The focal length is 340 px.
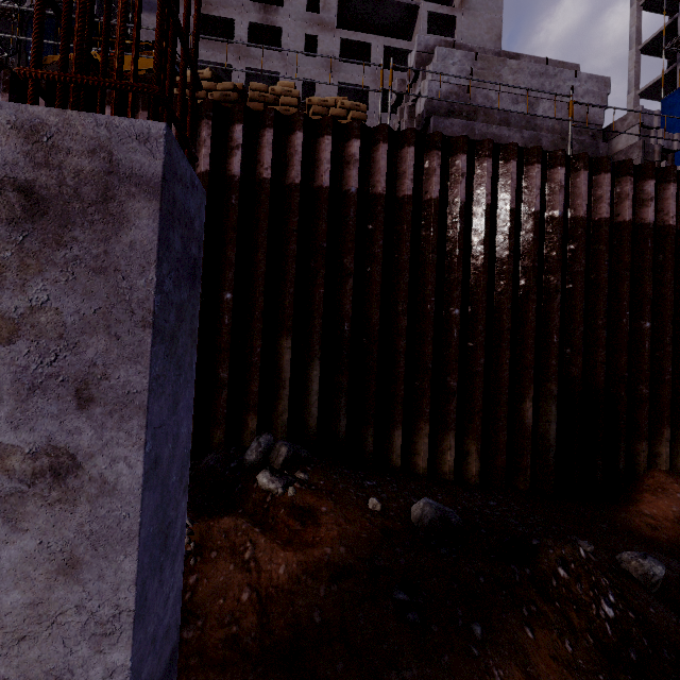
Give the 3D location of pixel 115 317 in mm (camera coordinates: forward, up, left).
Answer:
(1277, 86, 844)

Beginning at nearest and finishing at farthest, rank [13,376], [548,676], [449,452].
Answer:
[13,376], [548,676], [449,452]

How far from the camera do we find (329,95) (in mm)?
30203

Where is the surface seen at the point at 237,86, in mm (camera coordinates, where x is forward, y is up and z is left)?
(6988, 5208, 2107)

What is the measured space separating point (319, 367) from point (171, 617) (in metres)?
4.24

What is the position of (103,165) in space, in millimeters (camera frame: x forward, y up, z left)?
(1281, 659, 891)

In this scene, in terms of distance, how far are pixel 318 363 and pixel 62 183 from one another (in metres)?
4.70

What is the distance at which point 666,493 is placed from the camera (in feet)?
20.1

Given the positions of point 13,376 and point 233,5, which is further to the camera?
point 233,5

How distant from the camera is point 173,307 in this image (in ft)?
4.91

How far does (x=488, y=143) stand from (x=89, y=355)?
7261 millimetres

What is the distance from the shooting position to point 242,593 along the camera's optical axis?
9.73ft

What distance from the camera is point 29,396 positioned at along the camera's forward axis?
4.05 ft

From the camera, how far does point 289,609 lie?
2832 mm

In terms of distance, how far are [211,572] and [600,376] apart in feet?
23.7

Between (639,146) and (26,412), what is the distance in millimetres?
10663

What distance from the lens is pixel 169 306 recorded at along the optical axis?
1.45 metres

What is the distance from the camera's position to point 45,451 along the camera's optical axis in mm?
1237

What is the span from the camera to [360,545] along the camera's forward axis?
3301mm

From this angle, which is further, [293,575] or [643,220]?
[643,220]

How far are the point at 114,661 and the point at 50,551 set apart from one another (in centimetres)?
47

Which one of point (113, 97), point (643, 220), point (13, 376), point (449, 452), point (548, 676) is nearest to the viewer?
point (13, 376)

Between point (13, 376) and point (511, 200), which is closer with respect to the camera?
point (13, 376)
